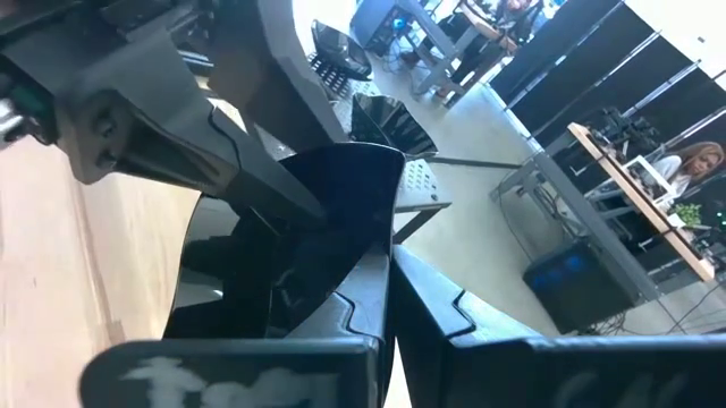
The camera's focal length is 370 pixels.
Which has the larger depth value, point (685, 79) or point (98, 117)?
Point (685, 79) is deeper.
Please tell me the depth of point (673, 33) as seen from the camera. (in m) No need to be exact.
3.6 meters.
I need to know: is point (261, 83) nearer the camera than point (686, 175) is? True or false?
True.
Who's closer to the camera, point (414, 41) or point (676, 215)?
Point (676, 215) is closer to the camera.
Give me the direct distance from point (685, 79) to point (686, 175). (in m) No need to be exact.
Somewhere around 1.7 meters.
